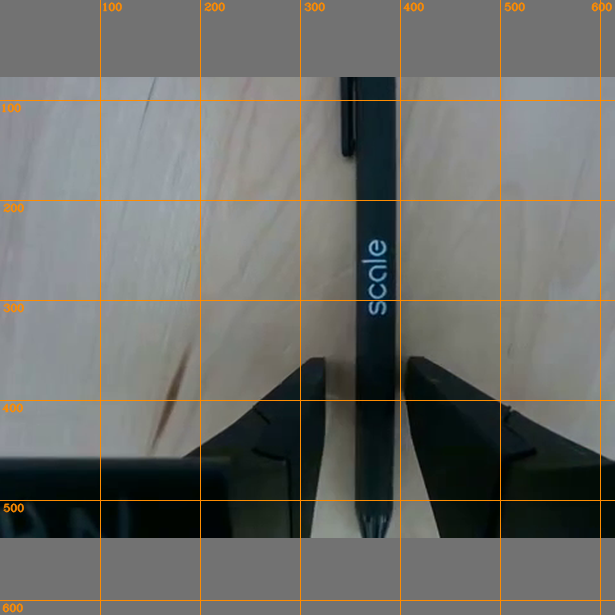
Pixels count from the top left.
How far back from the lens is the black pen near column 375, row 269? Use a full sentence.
The camera sees the black pen near column 375, row 269 at a depth of 9.6 cm.

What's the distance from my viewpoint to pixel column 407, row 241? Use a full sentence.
The camera is separated from pixel column 407, row 241 by 9.9 cm.

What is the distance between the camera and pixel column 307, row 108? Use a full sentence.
The z-distance from the camera to pixel column 307, row 108 is 9.9 cm.

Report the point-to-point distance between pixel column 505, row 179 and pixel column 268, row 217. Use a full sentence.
The distance from pixel column 505, row 179 to pixel column 268, row 217 is 5.7 cm.

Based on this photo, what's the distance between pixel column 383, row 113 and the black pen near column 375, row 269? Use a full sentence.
Pixel column 383, row 113 and the black pen near column 375, row 269 sit about 3.6 cm from each other.

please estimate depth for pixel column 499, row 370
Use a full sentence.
Seen from the camera, pixel column 499, row 370 lies at a depth of 9.9 cm.

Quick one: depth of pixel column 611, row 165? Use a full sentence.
In this image, the depth of pixel column 611, row 165 is roughly 9.5 cm.

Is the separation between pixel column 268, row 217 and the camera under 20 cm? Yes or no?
yes

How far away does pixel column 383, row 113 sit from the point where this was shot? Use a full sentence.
The picture puts pixel column 383, row 113 at a depth of 9.5 cm.

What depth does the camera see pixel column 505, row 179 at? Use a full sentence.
The camera sees pixel column 505, row 179 at a depth of 9.7 cm.

